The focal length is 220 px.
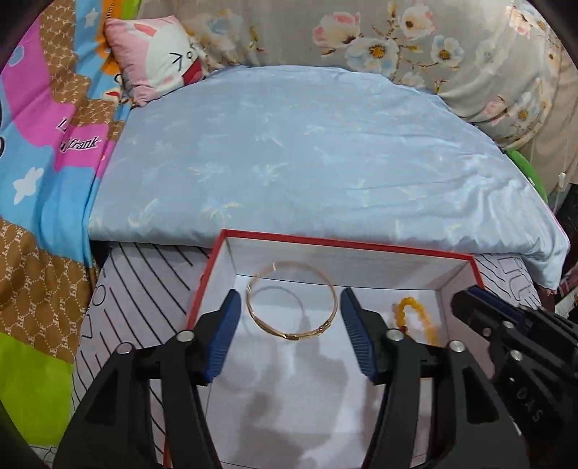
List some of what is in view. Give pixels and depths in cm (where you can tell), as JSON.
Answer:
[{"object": "pink rabbit pillow", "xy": [159, 61]}, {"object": "bright cartoon blanket", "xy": [43, 180]}, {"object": "light blue quilt", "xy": [307, 152], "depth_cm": 29.3}, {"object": "red box", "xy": [325, 242], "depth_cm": 16.5}, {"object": "gold bangle", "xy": [291, 336]}]

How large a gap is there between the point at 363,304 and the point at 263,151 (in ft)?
0.74

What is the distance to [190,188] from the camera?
0.751 ft

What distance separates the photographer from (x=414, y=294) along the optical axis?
7.82 inches

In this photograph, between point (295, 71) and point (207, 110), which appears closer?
point (207, 110)

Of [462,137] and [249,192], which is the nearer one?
[249,192]

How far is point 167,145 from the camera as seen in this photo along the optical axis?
291 mm

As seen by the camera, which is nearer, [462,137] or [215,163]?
[215,163]

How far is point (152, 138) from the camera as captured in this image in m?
0.31

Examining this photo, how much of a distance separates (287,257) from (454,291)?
176 mm

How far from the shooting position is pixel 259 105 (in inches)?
16.12

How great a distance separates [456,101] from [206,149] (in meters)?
1.06

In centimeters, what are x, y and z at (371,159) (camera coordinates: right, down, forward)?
(12.0, -10.9, 29.7)

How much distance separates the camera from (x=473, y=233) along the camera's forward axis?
219 millimetres

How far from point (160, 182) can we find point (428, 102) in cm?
96.2

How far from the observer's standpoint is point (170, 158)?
26.6cm

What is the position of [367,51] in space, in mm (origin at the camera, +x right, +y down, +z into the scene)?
(307, -720, 613)

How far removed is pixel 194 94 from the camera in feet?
1.57
